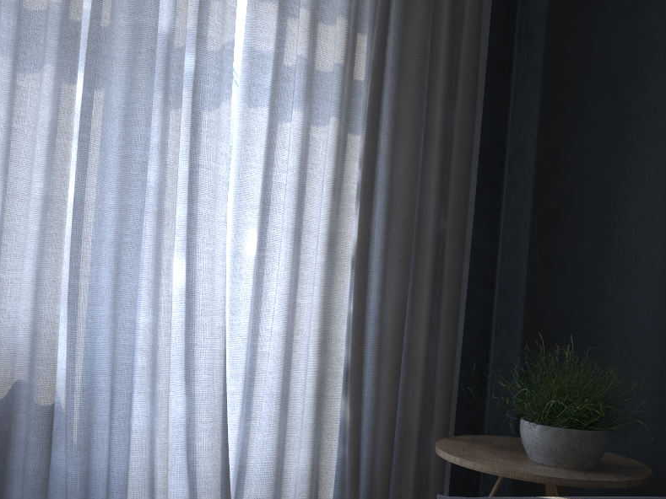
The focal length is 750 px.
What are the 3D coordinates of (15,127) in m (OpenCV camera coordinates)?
(-0.92, -0.35, 2.19)

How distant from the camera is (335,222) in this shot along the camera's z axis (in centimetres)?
258

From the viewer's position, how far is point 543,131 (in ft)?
9.48

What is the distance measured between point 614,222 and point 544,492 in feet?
3.24

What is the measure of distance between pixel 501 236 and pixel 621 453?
1.04 metres

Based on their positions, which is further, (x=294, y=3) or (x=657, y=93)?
(x=294, y=3)

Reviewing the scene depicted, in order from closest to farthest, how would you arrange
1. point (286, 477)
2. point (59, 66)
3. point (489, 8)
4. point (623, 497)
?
1. point (623, 497)
2. point (59, 66)
3. point (286, 477)
4. point (489, 8)

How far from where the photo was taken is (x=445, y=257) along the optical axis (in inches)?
107

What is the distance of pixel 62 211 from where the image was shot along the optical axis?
2.22m

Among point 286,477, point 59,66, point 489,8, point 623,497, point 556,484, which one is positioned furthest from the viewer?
point 489,8

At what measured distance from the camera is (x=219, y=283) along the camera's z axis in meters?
2.42

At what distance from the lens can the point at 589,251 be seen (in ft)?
8.43

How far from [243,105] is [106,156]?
478 mm

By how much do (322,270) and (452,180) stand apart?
1.95ft

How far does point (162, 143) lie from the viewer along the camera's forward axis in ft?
7.70

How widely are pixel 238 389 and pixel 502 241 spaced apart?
4.17 feet

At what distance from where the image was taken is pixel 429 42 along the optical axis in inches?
107

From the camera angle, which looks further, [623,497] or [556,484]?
[556,484]

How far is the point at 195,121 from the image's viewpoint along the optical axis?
238cm

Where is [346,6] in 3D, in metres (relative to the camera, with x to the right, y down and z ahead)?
(0.05, -0.85, 2.66)

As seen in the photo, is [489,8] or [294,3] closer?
[294,3]

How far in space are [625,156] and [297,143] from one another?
1.08 metres

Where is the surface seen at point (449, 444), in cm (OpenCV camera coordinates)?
(34, 57, 216)
